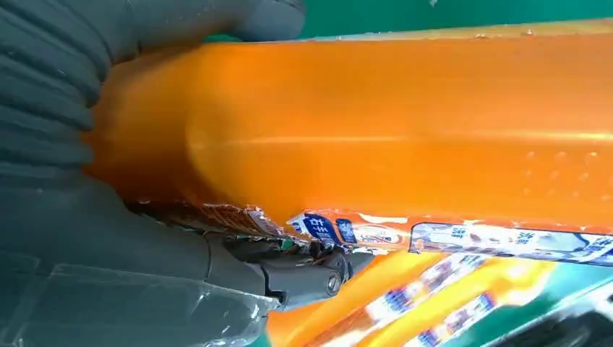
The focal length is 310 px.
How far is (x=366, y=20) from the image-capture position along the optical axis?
0.16m

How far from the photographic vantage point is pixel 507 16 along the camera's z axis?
18.0 centimetres
